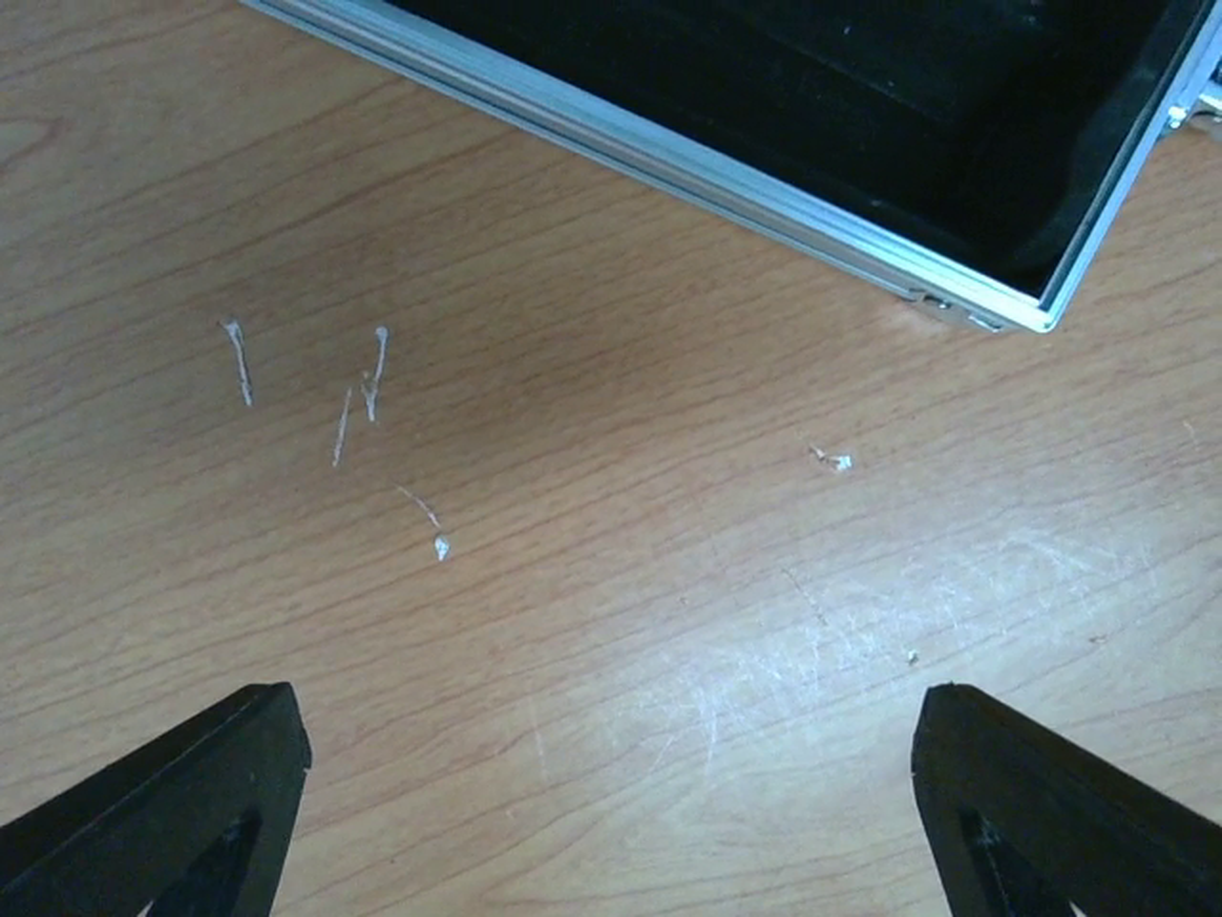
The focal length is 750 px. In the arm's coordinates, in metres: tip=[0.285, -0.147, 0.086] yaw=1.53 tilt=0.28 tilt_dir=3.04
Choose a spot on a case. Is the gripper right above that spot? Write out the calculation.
Case: at (951, 151)
Where the gripper would land: (604, 563)
Offset right in the image ≈ 0.070 m
Offset up in the image ≈ 0.087 m
Image right, in the arm's axes = (cos(yaw), sin(yaw)) = (cos(1.53), sin(1.53)) = (0.041, 0.999)
Image up, in the arm's axes = (-sin(yaw), cos(yaw)) = (-0.999, 0.041)
Move = offset right * image right + offset up * image up = 0.070 * (0.041, 0.999) + 0.087 * (-0.999, 0.041) = (-0.084, 0.073) m
New position = tip + move = (0.285, -0.147) + (-0.084, 0.073) = (0.201, -0.074) m
Length of the move = sqrt((-0.084)^2 + 0.073^2) = 0.111 m
Lined up (within 0.02 m)? 0.111 >= 0.02, so no
